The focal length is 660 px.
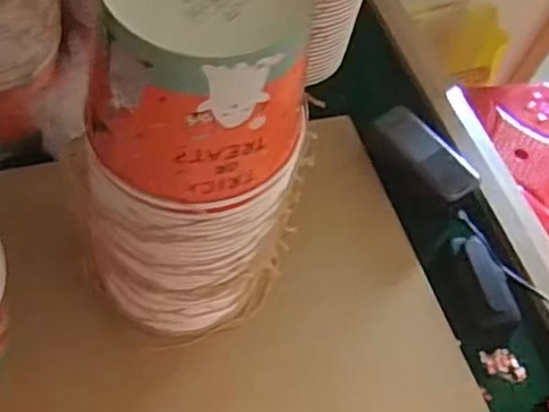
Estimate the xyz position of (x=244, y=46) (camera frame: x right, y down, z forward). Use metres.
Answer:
(-0.017, -0.088, 0.364)

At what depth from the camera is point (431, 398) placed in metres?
0.654

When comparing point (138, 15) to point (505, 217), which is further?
point (505, 217)

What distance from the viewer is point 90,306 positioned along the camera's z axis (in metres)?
0.619

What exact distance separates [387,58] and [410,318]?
0.358 metres

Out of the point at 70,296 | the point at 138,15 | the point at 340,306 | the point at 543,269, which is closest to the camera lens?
the point at 138,15

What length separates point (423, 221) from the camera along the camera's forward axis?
764mm

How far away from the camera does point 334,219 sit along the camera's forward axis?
746 millimetres

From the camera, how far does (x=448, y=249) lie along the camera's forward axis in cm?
74.8

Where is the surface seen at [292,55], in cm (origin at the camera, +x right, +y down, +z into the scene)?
(1.0, -8.6, 38.1)

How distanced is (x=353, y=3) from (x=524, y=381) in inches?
17.53

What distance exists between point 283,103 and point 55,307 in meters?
0.326

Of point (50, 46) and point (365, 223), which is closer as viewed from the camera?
point (50, 46)

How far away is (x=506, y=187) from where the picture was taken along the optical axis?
2.675 ft

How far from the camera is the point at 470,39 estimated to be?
4.418ft

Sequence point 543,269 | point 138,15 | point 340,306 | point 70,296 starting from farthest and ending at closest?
point 543,269
point 340,306
point 70,296
point 138,15

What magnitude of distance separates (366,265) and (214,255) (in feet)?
0.816

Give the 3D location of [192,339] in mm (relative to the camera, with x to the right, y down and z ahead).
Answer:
(-80, 129, 638)

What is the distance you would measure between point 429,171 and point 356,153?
0.089m

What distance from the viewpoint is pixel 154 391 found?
24.10 inches

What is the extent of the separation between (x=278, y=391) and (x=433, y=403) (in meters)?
0.145

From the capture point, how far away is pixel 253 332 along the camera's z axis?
2.159 ft

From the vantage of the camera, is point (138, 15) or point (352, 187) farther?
point (352, 187)
